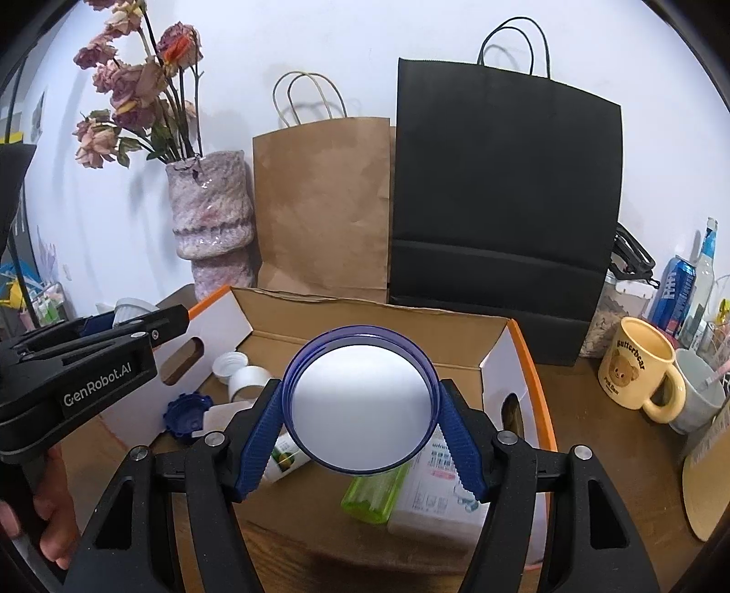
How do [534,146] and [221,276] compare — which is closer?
[534,146]

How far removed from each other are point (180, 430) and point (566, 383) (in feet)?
1.338

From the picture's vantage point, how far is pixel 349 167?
300 millimetres

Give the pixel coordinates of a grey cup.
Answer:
[696, 396]

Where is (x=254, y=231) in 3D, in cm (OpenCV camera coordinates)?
(-16.2, -11.7, 39.5)

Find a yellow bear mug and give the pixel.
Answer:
(639, 374)

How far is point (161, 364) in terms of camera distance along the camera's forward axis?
21.3 centimetres

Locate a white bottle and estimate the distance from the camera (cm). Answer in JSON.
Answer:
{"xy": [438, 488], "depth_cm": 13.5}

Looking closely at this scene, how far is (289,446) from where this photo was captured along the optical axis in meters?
0.177

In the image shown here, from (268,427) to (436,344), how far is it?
0.728ft

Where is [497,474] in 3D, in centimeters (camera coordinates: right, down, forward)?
(3.8, 4.7, 6.2)

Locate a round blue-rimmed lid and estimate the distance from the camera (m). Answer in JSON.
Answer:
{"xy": [361, 402], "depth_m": 0.118}

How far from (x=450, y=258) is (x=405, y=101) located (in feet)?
0.548

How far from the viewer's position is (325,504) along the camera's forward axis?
162 mm

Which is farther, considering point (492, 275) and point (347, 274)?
point (347, 274)

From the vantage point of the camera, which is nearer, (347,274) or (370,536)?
(370,536)

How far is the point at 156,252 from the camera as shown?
52.9cm

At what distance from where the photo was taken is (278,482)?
175 millimetres

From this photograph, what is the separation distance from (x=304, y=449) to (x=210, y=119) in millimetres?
519

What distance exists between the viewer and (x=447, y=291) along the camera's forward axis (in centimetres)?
28.9

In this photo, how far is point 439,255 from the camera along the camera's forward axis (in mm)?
275
